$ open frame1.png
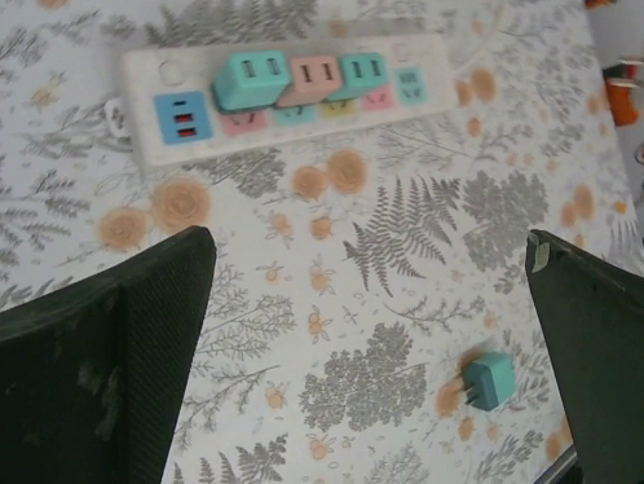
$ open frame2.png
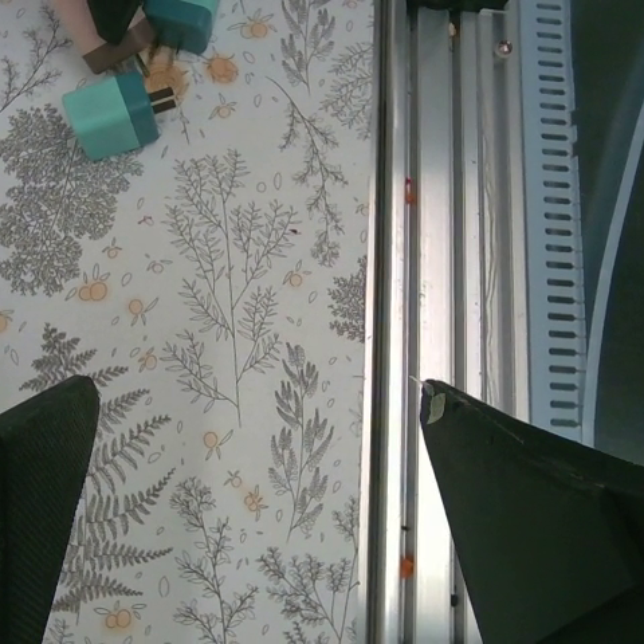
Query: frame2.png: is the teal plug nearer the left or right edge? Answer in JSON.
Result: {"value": "left"}
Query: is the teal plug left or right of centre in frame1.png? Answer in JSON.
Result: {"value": "right"}
